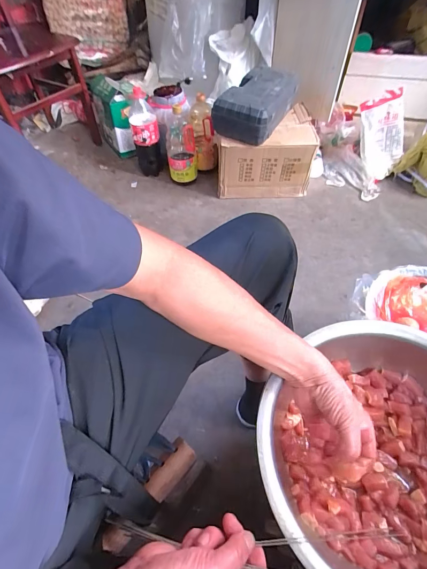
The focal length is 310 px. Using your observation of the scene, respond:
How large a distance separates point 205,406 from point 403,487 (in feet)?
1.404

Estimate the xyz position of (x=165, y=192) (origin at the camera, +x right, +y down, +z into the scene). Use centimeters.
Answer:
(-19.4, -37.4, 123.8)

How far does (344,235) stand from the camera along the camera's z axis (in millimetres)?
1047

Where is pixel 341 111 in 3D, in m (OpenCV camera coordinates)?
(0.504, -0.684, 1.209)

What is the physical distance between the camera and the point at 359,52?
43.25 inches

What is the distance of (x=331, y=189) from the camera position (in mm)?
1196

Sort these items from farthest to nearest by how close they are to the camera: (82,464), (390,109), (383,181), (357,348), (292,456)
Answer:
(383,181)
(390,109)
(357,348)
(292,456)
(82,464)

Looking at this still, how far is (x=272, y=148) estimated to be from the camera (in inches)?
39.52

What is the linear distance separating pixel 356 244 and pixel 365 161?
1.288 ft

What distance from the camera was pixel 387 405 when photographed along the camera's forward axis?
0.454 meters

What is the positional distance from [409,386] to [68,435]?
0.459 meters

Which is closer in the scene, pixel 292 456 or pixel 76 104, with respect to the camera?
pixel 292 456

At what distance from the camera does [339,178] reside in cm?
120.0

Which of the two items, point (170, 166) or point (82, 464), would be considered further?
point (170, 166)

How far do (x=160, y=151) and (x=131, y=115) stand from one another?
0.166m

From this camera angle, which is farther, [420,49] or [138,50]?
[138,50]

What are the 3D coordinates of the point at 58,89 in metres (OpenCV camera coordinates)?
(-0.634, -0.801, 1.252)

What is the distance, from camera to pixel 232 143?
998mm

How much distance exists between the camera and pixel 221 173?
1072mm

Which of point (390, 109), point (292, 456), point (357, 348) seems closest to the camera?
point (292, 456)

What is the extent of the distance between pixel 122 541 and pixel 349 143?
1337 millimetres

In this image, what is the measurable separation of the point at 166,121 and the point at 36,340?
115.7 cm

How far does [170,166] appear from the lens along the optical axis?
3.848 feet
